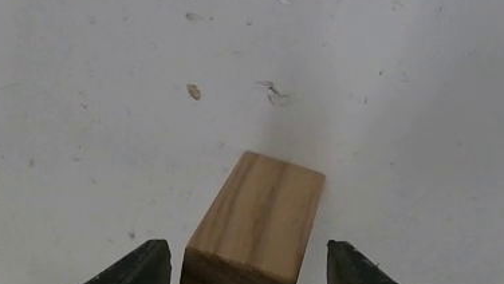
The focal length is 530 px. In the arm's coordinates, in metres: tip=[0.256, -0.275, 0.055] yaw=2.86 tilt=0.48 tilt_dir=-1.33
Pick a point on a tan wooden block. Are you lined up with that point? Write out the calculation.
Tan wooden block: at (244, 252)
Going straight down, the gripper lands at: (244, 250)
Offset right in the picture: about 0.004 m
Offset up in the picture: about 0.007 m
Picture right, in the arm's axes = (cos(yaw), sin(yaw)) = (cos(2.86), sin(2.86)) = (-0.961, 0.278)
Picture up, in the arm's axes = (-sin(yaw), cos(yaw)) = (-0.278, -0.961)
Move = offset right * picture right + offset up * picture up = 0.004 * (-0.961, 0.278) + 0.007 * (-0.278, -0.961) = (-0.006, -0.006) m
New position = tip + move = (0.256, -0.275) + (-0.006, -0.006) = (0.250, -0.281) m
Length of the move = sqrt((-0.006)^2 + (-0.006)^2) = 0.008 m
Lined up (within 0.02 m)? 0.008 < 0.02, so yes
